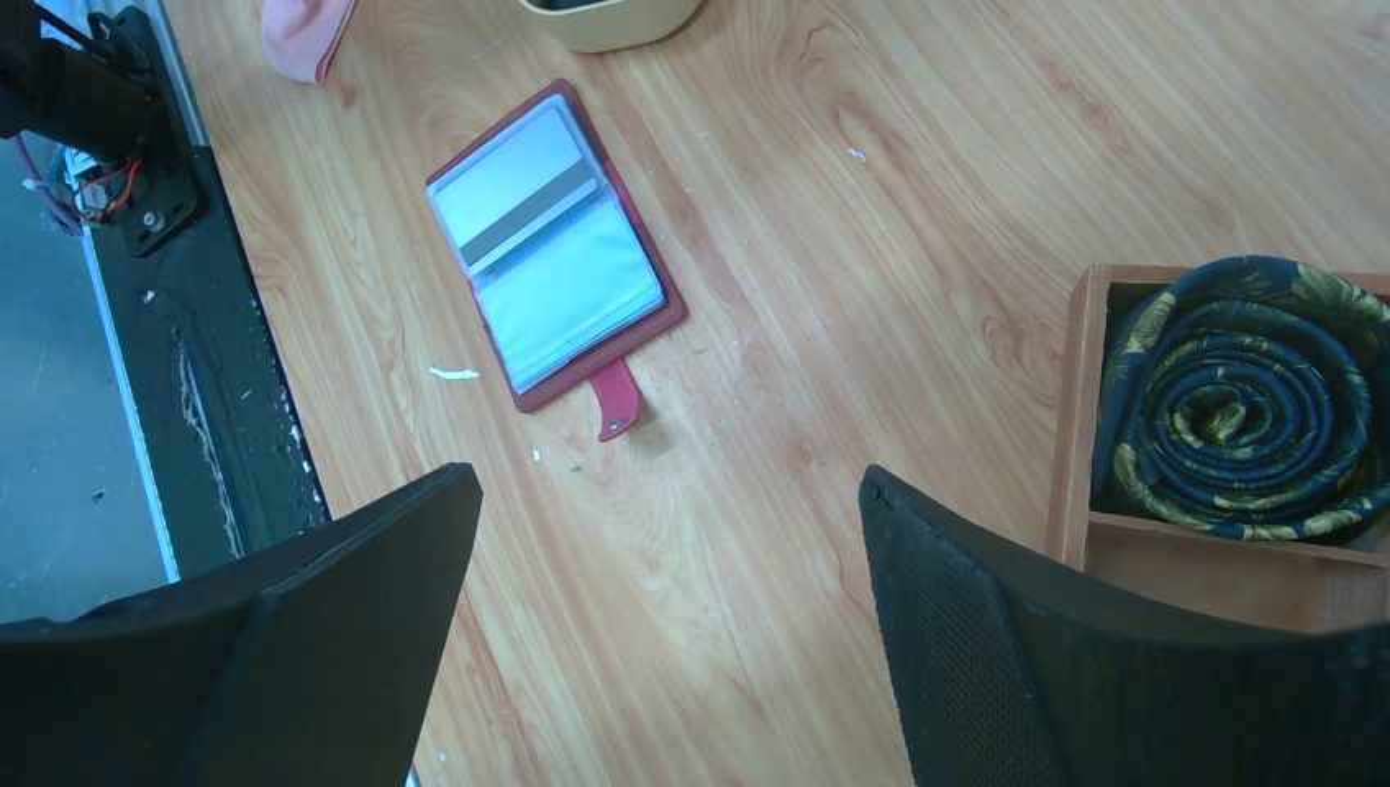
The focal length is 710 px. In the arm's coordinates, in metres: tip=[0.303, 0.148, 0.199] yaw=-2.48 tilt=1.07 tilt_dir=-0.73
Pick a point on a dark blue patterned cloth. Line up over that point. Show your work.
Dark blue patterned cloth: at (1243, 435)
Going straight down, the gripper lands at: (797, 501)
Error right in the image ≈ 0.158 m
Error up in the image ≈ 0.020 m
Image right, in the arm's axes = (cos(yaw), sin(yaw)) = (cos(-2.48), sin(-2.48)) = (-0.789, -0.614)
Image up, in the arm's axes = (-sin(yaw), cos(yaw)) = (0.614, -0.789)
Move = error right × image right + error up × image up = 0.158 × (-0.789, -0.614) + 0.020 × (0.614, -0.789) = (-0.112, -0.113) m
Goal = tip + move = (0.303, 0.148) + (-0.112, -0.113) = (0.191, 0.035) m
Distance to move = √((-0.112)² + (-0.113)²) = 0.159 m
Lined up before the move (within 0.02 m)? 0.159 ≥ 0.02, so no
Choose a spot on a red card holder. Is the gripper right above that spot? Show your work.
Red card holder: at (600, 364)
Going straight down, the gripper lands at: (797, 501)
Error right in the image ≈ -0.098 m
Error up in the image ≈ 0.069 m
Image right, in the arm's axes = (cos(yaw), sin(yaw)) = (cos(-2.48), sin(-2.48)) = (-0.789, -0.614)
Image up, in the arm's axes = (-sin(yaw), cos(yaw)) = (0.614, -0.789)
Move = error right × image right + error up × image up = -0.098 × (-0.789, -0.614) + 0.069 × (0.614, -0.789) = (0.120, 0.006) m
Goal = tip + move = (0.303, 0.148) + (0.120, 0.006) = (0.423, 0.154) m
Distance to move = √(0.120² + 0.006²) = 0.120 m
Lined up (within 0.02 m)? 0.120 ≥ 0.02, so no
